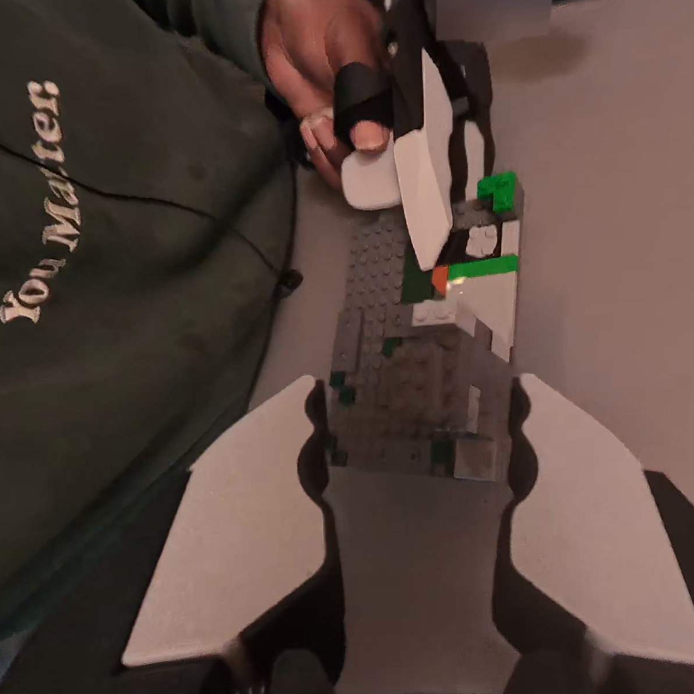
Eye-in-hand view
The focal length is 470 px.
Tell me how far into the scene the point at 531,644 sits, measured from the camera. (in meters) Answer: 0.063 meters
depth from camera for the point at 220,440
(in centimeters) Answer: 10.3 centimeters
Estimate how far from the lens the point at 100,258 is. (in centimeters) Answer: 28.8 centimeters
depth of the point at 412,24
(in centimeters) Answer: 21.9 centimeters
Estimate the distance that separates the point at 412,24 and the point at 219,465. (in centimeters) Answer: 20.9 centimeters
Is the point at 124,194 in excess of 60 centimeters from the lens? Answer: nope
